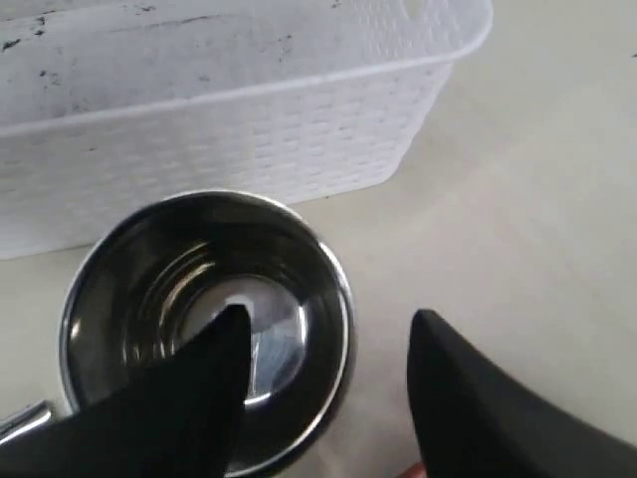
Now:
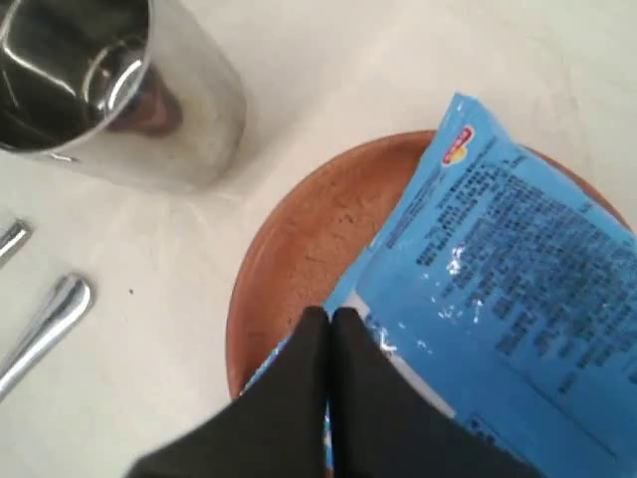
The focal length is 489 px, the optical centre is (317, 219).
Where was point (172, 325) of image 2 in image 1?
out of view
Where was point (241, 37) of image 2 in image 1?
[361, 260]
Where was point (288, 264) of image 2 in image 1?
out of view
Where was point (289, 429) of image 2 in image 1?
on the gripper
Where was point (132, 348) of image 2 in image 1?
out of view
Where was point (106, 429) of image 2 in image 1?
out of view
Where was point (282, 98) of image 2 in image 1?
[395, 335]
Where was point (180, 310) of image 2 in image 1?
out of view
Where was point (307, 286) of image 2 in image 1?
out of view
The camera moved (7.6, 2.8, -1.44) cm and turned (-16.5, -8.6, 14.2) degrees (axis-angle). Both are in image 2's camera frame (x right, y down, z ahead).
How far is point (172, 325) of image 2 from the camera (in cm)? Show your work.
Same point in image 1: out of view, so can't triangulate
Depth by eye ≈ 20.1 cm
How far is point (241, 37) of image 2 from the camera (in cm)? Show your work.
Same point in image 1: (361, 260)
Lens distortion: small
Corrected for the turn = (361, 260) rotated by (16.5, 8.6, -14.2) degrees = (429, 96)
Parallax in x = 429 - 241 = 188 px
Pixels from centre = 429 - 317 = 112 px
Depth = (focal length · move right - pixels from centre · move ahead) / parallax = (489 · 7.6 - 112 · (-1.44)) / 188 = (3716.4 - (-161.28)) / 188 = 3877.68 / 188 = 20.6 cm
